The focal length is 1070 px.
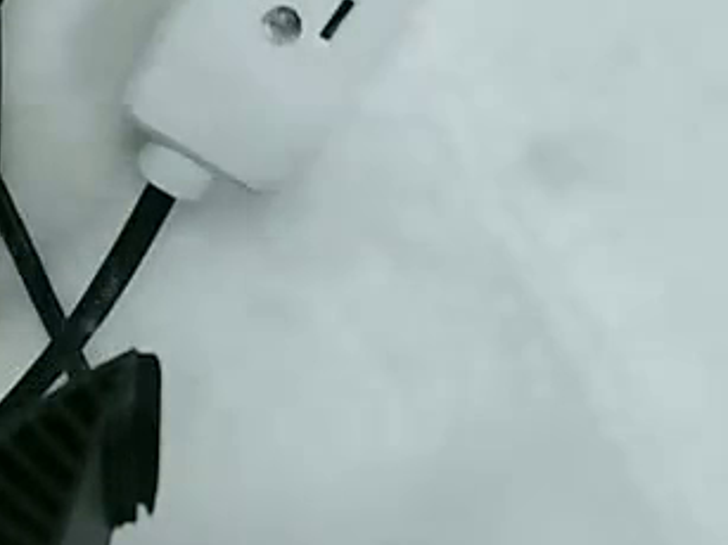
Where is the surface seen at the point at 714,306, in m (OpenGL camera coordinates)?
(0.062, -0.006, -0.208)

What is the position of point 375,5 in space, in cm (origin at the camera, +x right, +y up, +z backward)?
(0.2, 4.3, -17.6)

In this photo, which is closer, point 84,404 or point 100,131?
point 84,404

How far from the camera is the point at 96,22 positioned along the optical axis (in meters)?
0.173

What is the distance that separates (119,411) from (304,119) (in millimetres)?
84

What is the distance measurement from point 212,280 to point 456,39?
2.42 inches

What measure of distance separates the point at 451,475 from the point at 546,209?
6.0 centimetres

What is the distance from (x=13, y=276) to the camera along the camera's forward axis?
195mm

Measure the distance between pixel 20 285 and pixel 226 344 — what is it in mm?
41

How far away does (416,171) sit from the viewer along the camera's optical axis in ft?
0.626

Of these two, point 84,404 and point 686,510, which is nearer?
point 84,404

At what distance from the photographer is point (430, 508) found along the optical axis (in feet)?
0.745

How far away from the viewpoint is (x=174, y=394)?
210 mm

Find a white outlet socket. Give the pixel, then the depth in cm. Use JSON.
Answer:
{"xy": [285, 41], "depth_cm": 17.8}

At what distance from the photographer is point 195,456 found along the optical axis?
21.8 centimetres

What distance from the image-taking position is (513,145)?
0.190 m

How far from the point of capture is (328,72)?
0.593 feet
